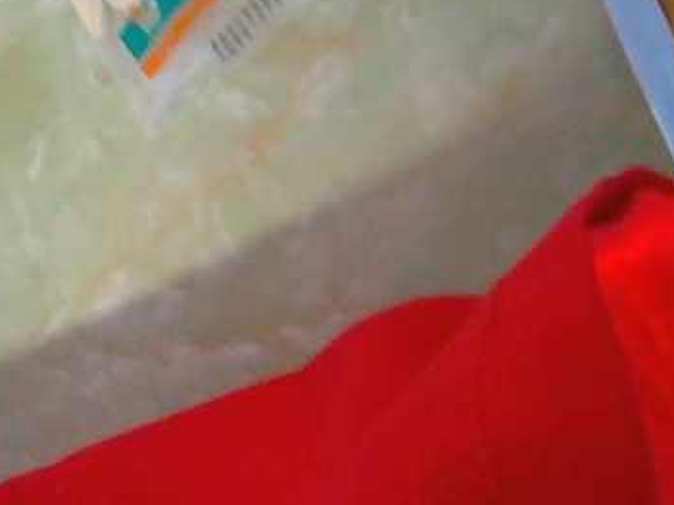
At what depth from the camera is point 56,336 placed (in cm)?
27.0

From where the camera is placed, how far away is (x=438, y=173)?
0.210 meters

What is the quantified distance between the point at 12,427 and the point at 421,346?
173mm

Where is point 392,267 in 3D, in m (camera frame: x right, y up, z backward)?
(0.015, -0.005, -0.213)

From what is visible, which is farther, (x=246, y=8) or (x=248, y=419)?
(x=246, y=8)

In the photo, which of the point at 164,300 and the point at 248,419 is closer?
the point at 248,419

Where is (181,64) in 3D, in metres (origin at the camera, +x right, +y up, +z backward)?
(-0.053, 0.063, -0.254)

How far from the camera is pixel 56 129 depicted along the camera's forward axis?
280 millimetres

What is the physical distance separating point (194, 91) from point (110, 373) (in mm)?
101

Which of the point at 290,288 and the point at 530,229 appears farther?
the point at 290,288

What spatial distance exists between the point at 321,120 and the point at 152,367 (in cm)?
10.0

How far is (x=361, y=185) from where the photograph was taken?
22.0 centimetres

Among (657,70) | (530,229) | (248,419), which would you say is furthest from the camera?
(248,419)

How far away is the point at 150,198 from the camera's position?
256 millimetres

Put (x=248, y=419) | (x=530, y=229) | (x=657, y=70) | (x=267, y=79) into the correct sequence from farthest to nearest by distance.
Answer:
(x=267, y=79)
(x=248, y=419)
(x=530, y=229)
(x=657, y=70)

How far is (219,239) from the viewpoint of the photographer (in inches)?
9.50

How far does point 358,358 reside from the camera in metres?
0.202

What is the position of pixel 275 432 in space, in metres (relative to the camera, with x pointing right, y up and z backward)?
(-0.018, -0.052, -0.212)

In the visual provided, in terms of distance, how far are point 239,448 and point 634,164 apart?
13.0cm

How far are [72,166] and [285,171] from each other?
0.093m

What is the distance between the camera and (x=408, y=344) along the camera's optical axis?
7.71 inches

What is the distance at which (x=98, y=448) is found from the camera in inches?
9.12

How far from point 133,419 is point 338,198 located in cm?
10.5
